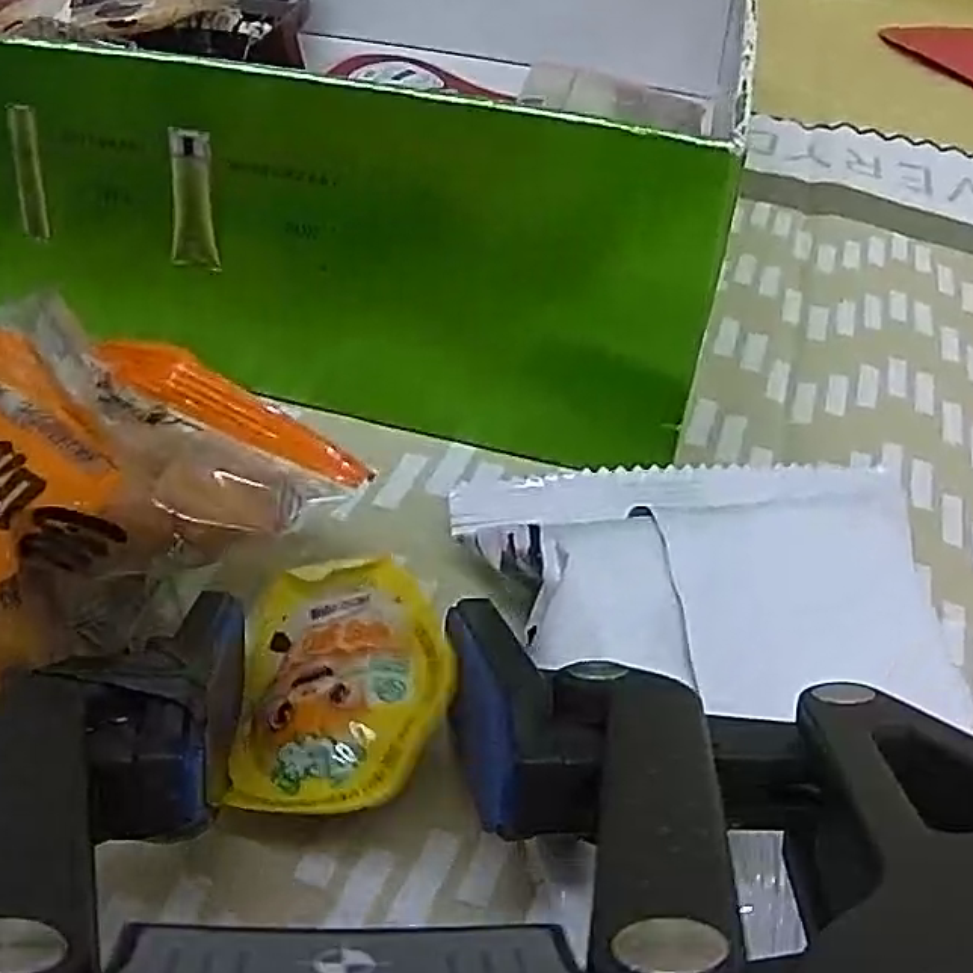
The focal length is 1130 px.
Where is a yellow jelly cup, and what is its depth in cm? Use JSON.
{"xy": [343, 697], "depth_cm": 12.8}
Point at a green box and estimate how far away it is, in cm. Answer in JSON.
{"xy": [191, 209], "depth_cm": 20.4}
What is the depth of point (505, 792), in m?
0.092
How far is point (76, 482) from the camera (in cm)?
12.6
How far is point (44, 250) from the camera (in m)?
0.221
